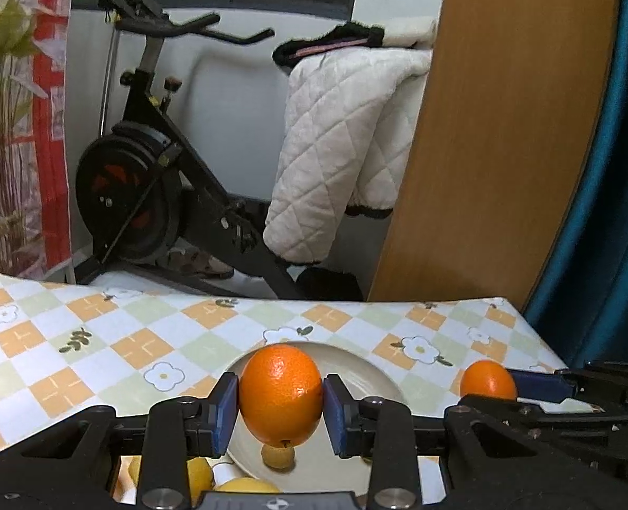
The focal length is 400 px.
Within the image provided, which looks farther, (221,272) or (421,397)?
(221,272)

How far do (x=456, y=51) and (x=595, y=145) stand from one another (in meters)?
0.292

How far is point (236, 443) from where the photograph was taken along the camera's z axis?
0.319 metres

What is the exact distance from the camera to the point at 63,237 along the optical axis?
992mm

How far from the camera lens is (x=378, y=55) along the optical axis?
78.2 cm

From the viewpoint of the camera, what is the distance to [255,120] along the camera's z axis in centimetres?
130.3

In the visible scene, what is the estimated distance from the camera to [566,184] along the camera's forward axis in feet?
1.947

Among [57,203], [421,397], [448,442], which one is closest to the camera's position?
[448,442]

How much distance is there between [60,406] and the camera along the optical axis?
0.307 m

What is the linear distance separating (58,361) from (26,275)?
2.375 feet

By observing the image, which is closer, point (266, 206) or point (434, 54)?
point (434, 54)

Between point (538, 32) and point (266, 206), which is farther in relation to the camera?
point (266, 206)

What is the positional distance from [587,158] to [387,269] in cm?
44.8

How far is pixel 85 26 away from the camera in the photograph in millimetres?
1102

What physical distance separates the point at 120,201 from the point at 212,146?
39.4 centimetres

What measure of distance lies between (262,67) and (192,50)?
288mm

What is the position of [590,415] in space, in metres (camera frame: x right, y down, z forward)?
(0.138, 0.074, 0.146)

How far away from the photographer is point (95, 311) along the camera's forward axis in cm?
44.5

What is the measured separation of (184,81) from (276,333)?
3.885 ft

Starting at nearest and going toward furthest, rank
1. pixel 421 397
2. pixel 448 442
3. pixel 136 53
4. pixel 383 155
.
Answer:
pixel 448 442 < pixel 421 397 < pixel 383 155 < pixel 136 53

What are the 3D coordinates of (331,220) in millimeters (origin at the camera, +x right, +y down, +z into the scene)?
(38, -76, 875)

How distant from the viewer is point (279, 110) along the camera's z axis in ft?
4.164

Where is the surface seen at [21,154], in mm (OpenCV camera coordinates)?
(-712, -270, 759)
